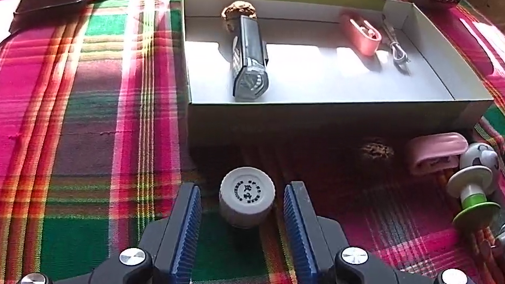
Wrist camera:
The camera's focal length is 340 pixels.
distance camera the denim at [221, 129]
The camera can't see the denim from here.
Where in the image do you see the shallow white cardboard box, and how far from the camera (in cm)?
[327, 112], 18.9 cm
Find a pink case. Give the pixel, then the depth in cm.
[435, 151], 18.8 cm
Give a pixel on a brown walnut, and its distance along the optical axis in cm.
[239, 10], 25.8 cm
